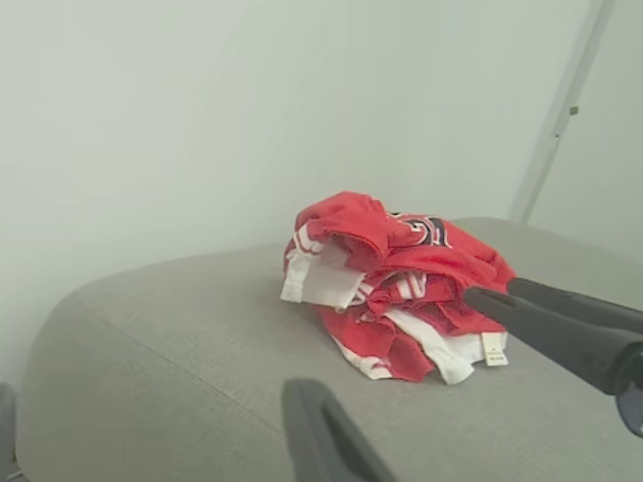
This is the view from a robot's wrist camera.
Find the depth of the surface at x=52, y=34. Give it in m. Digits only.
0.714
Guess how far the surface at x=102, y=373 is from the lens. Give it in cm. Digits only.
59.2
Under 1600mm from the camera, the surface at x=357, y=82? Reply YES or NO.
YES
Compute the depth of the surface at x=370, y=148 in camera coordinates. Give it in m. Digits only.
1.306
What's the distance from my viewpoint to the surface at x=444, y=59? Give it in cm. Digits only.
134.7
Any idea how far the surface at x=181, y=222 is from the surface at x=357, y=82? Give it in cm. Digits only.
37.7
